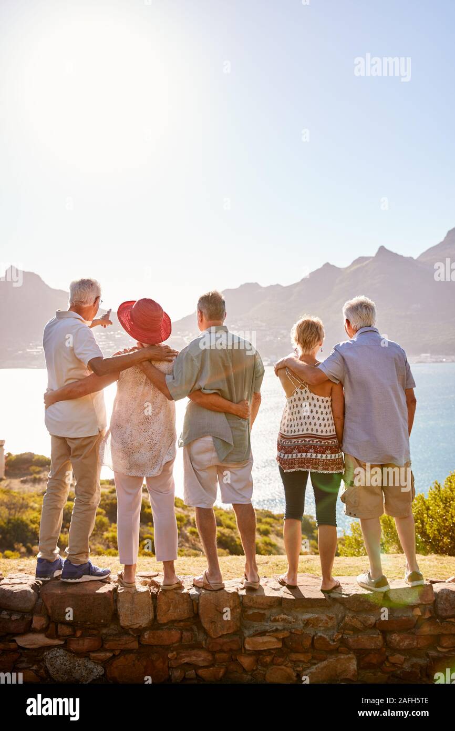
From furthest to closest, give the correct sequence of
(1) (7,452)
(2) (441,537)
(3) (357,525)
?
1. (1) (7,452)
2. (3) (357,525)
3. (2) (441,537)

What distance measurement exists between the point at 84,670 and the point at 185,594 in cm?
98

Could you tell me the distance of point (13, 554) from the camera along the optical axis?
15062 mm

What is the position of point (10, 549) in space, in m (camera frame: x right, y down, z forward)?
(-7.21, 6.09, 16.67)

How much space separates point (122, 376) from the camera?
13.1ft

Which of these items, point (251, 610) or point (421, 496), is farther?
point (421, 496)

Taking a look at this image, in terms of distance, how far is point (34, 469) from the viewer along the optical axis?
3025cm

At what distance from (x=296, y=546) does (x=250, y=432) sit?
38.2 inches

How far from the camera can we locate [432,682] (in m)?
3.97

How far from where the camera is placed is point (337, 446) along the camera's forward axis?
403cm

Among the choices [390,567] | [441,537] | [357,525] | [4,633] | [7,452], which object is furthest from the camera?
[7,452]

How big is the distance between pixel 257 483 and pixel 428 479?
21618 millimetres

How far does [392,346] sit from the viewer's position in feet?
13.4

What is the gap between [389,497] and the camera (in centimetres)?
399

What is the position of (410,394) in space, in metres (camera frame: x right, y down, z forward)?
(1.52, 0.24, 4.18)

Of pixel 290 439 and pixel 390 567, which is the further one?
pixel 390 567

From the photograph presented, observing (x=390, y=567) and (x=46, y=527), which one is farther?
(x=390, y=567)

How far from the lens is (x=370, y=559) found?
407cm

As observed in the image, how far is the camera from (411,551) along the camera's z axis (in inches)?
159

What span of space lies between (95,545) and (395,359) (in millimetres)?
14076

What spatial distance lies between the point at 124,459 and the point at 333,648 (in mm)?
2188

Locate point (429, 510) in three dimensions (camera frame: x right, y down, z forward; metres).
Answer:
(4.93, 3.53, 12.26)

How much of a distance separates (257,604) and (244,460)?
1119 mm
